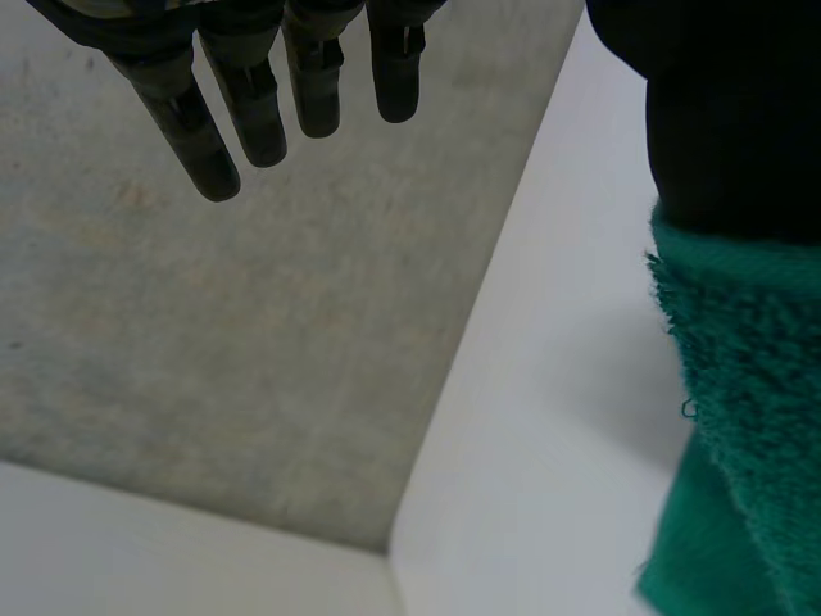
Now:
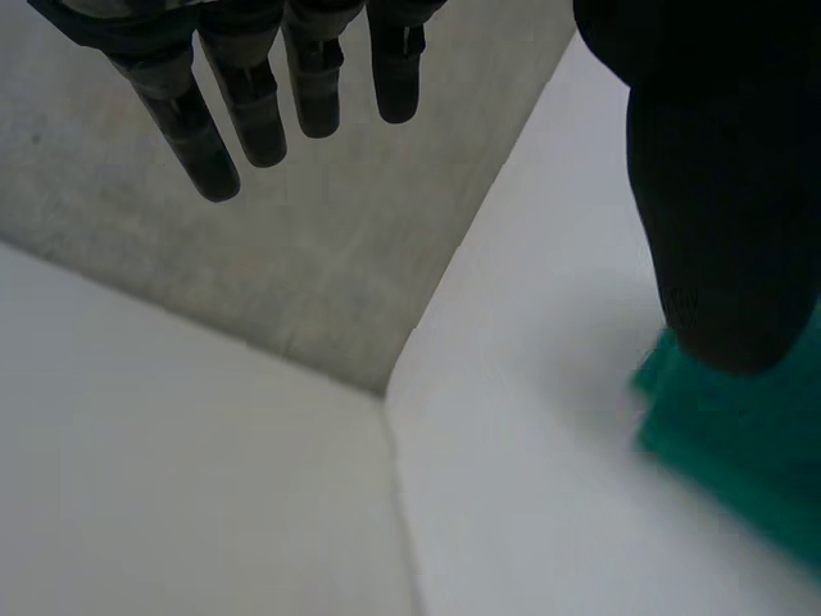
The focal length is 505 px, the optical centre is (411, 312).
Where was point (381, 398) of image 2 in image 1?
[385, 555]
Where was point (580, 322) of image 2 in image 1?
[576, 499]
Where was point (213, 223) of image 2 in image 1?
[196, 402]
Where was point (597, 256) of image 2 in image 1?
[580, 422]
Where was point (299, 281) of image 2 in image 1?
[288, 446]
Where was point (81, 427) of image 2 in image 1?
out of view
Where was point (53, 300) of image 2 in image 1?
[30, 515]
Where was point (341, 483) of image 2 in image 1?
out of view
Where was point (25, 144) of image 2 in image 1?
[4, 352]
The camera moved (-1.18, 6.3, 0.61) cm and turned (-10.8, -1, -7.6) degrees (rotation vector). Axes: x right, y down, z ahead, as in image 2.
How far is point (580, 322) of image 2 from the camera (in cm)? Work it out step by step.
Same point in image 1: (576, 499)
Lens distortion: small
Without the rotation = (576, 499) rotated by (10.8, 1, 7.6) degrees = (558, 417)
Disparity in y = 417 - 322 = 95 px
Pixels from centre = 417 - 312 = 105 px
Depth = (focal length × move down - pixels from centre × move ahead) / disparity = (505 × 6.3 - 105 × 0.61) / 95 = (3181.5 - 64.05) / 95 = 3117.45 / 95 = 32.8 cm
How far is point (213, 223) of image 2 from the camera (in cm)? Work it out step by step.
Same point in image 1: (196, 402)
Lens distortion: small
Without the rotation = (196, 402) rotated by (10.8, 1, 7.6) degrees = (205, 278)
Disparity in y = 278 - 223 = 55 px
Pixels from centre = 278 - 312 = -34 px
Depth = (focal length × move down - pixels from centre × move ahead) / disparity = (505 × 6.3 - (-34) × 0.61) / 55 = (3181.5 - (-20.74)) / 55 = 3202.24 / 55 = 58.2 cm
